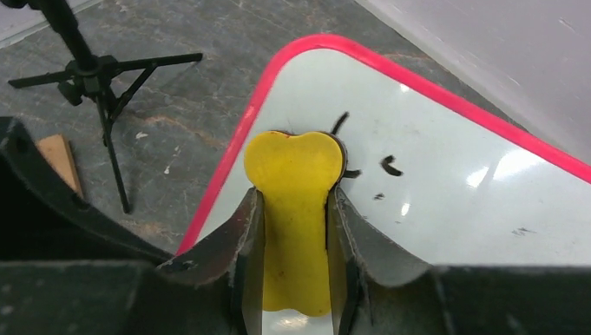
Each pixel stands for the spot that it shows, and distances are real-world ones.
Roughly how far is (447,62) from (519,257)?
35.1 centimetres

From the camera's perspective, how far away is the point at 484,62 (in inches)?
17.28

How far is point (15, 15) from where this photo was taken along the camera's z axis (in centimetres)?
41.2

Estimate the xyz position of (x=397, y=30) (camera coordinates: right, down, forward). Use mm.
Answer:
(129, -173, 464)

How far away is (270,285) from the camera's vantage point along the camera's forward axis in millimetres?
147

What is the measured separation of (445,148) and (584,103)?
0.34 m

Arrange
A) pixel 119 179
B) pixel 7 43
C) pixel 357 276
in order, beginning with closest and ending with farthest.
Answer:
pixel 357 276 → pixel 119 179 → pixel 7 43

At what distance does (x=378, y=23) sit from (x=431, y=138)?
14.22 inches

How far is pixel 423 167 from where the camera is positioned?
15.2 centimetres

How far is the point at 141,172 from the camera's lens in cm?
35.0

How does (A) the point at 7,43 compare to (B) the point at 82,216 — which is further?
(A) the point at 7,43

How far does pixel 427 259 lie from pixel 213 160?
0.818 feet

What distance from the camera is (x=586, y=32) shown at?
345 mm

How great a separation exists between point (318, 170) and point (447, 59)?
38.8 cm

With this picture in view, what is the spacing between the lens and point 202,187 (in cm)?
34.9

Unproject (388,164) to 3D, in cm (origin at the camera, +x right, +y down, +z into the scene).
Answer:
(3.8, -0.1, 15.1)

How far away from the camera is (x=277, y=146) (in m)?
0.14

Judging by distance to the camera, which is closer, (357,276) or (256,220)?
(357,276)

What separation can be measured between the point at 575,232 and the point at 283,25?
1.246 feet

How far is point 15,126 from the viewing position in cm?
13.2

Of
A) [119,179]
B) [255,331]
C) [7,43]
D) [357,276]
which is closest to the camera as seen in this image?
[357,276]

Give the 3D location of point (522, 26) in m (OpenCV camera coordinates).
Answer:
(0.239, -0.149, 0.383)

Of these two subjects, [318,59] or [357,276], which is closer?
[357,276]
